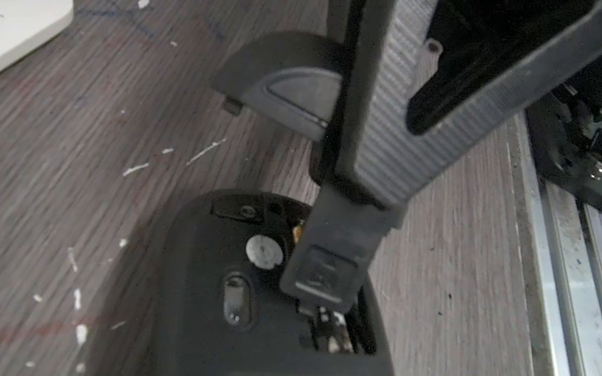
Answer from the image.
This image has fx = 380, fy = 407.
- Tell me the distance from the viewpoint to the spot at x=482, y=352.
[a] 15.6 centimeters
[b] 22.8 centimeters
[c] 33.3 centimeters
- a
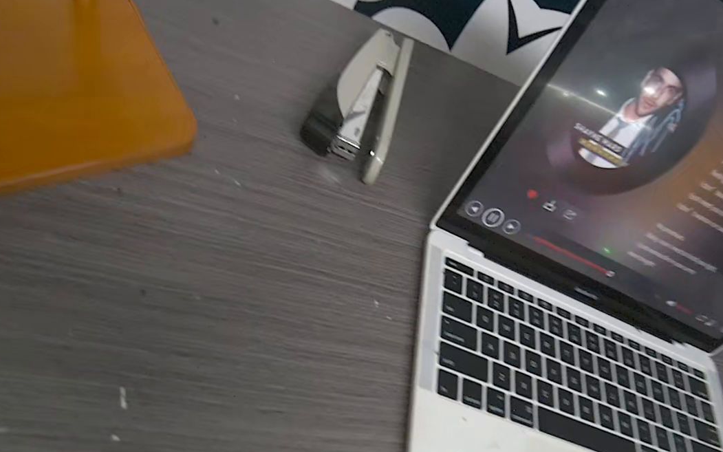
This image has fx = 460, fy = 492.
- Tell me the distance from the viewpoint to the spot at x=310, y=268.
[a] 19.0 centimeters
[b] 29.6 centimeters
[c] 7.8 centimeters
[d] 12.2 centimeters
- b
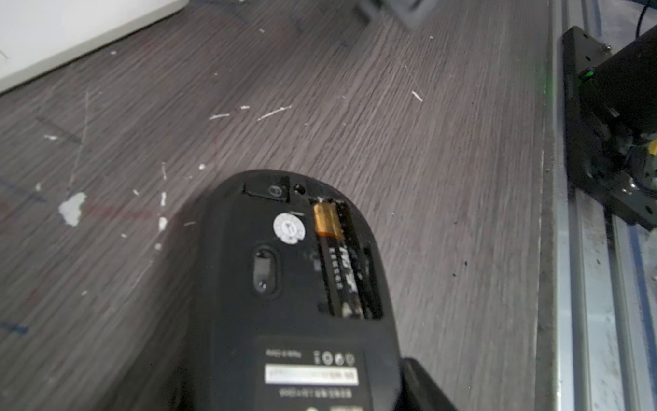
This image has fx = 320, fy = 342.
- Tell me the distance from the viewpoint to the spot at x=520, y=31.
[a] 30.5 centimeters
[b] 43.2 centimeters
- a
